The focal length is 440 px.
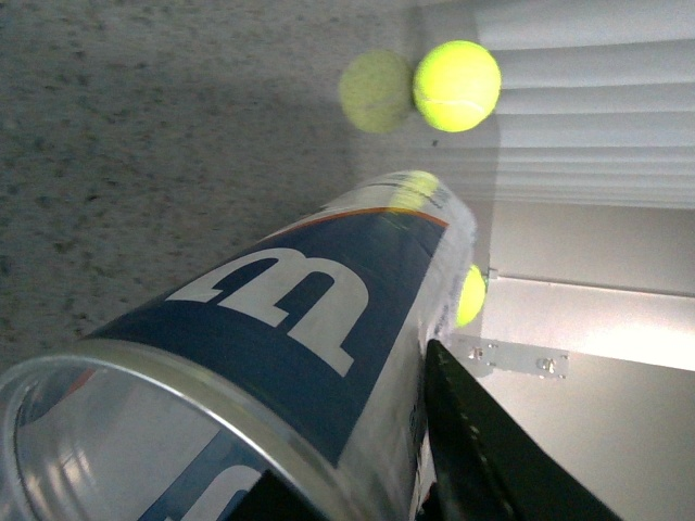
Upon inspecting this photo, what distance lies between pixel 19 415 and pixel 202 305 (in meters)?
0.043

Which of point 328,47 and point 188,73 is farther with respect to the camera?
point 328,47

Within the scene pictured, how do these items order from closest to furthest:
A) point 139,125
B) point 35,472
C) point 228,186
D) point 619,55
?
point 35,472 → point 139,125 → point 228,186 → point 619,55

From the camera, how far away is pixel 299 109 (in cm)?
19.3

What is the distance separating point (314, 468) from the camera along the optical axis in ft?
0.200

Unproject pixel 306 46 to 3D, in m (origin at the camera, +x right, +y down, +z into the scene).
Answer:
(-0.018, -0.100, 0.195)

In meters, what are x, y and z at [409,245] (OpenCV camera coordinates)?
(0.018, -0.006, 0.125)

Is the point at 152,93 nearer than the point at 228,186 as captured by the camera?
Yes

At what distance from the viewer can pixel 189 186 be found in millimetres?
134

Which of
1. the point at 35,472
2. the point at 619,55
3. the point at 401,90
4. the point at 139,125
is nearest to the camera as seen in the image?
the point at 35,472

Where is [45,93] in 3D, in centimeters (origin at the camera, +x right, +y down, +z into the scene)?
(-6.6, -3.8, 9.4)

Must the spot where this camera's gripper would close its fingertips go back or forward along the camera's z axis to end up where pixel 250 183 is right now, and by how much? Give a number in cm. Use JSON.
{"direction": "forward", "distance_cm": 6.2}

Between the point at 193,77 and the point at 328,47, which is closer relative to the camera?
the point at 193,77

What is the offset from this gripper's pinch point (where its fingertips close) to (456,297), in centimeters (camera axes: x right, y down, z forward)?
(2.8, -1.1, 4.4)

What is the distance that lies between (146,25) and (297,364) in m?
0.105

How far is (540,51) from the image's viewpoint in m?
0.679

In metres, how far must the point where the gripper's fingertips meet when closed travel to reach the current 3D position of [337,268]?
0.024

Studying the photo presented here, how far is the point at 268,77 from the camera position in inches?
6.67

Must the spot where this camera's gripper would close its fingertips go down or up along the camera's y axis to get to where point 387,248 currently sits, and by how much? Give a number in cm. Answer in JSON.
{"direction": "up", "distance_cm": 2.6}

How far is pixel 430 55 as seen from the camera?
332 mm

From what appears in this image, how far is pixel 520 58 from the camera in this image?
2.305 feet

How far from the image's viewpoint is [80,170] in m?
0.102

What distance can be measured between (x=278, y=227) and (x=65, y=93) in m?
0.096

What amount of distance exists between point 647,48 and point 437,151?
447mm

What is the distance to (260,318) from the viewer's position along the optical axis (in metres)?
0.073

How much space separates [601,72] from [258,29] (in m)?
0.750

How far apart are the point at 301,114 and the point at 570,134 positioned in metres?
0.997
